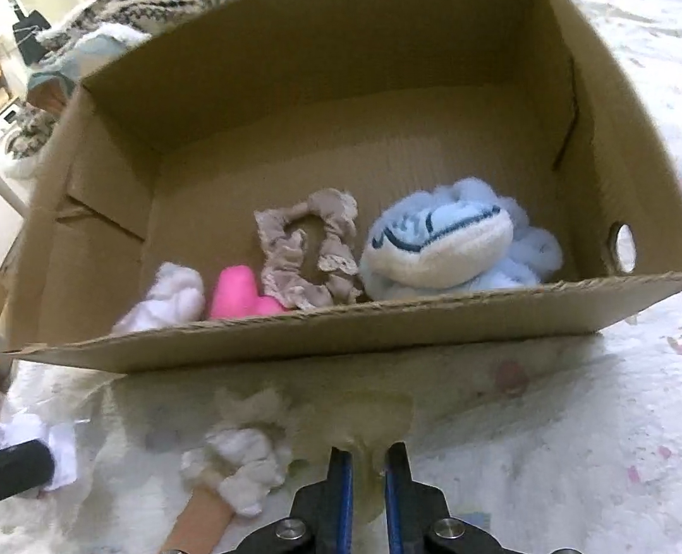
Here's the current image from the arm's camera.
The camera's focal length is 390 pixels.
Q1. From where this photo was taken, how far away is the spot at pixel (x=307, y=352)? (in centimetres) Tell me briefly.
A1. Somewhere near 16.3 cm.

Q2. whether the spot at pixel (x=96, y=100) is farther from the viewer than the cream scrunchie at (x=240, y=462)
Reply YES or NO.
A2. YES

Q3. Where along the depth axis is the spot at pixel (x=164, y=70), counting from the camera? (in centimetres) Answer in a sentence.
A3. The depth is 20.8 cm.

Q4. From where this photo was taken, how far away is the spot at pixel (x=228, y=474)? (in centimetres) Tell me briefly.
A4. 13.5 cm, roughly.

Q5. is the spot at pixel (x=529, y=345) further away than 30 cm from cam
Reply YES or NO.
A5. NO

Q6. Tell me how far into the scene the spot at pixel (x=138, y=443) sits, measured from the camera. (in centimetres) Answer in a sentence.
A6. I'd estimate 17.3 cm.

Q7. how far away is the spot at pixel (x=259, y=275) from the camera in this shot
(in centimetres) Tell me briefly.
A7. About 21.8 cm.

